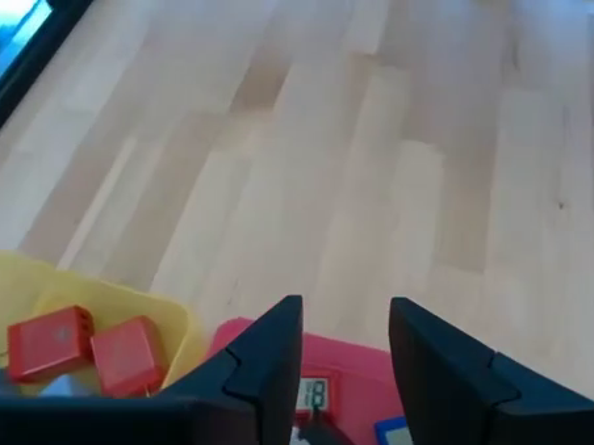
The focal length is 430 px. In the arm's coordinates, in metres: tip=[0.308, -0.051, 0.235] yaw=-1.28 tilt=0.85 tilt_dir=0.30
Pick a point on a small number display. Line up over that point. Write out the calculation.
Small number display: at (314, 393)
Spot straight below the gripper: (324, 417)
Gap right in the picture ≈ -0.006 m
Gap up in the picture ≈ 0.018 m
Picture right, in the arm's axes = (cos(yaw), sin(yaw)) = (cos(-1.28), sin(-1.28)) = (0.287, -0.958)
Picture up, in the arm's axes = (-sin(yaw), cos(yaw)) = (0.958, 0.287)
Move = gap right · picture right + gap up · picture up = -0.006 · (0.287, -0.958) + 0.018 · (0.958, 0.287) = (0.016, 0.011) m
Goal = tip + move = (0.308, -0.051) + (0.016, 0.011) = (0.324, -0.040) m
Distance to move = √(0.016² + 0.011²) = 0.019 m
Already lined up (within 0.02 m)? 0.019 < 0.02, so yes
